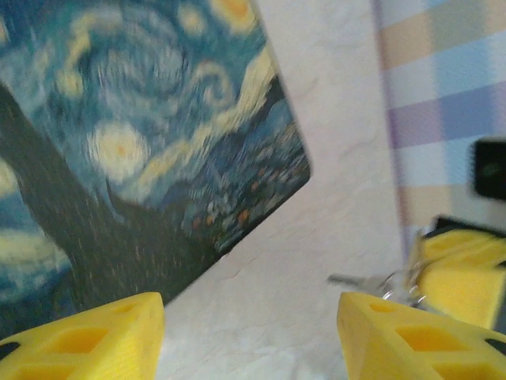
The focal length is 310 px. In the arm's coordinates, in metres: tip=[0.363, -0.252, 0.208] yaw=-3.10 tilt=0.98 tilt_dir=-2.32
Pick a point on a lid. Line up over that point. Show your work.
Lid: at (143, 142)
Where the gripper would land: (113, 282)
Offset right in the image ≈ 0.010 m
Offset up in the image ≈ 0.076 m
Image right, in the arm's axes = (cos(yaw), sin(yaw)) = (cos(-3.10), sin(-3.10)) = (-0.999, -0.042)
Image up, in the arm's axes = (-sin(yaw), cos(yaw)) = (0.042, -0.999)
Move = offset right · image right + offset up · image up = 0.010 · (-0.999, -0.042) + 0.076 · (0.042, -0.999) = (-0.007, -0.076) m
Goal = tip + move = (0.363, -0.252) + (-0.007, -0.076) = (0.356, -0.328) m
Distance to move = √((-0.007)² + (-0.076)²) = 0.076 m
Lined up before moving (within 0.02 m)? 0.076 ≥ 0.02, so no
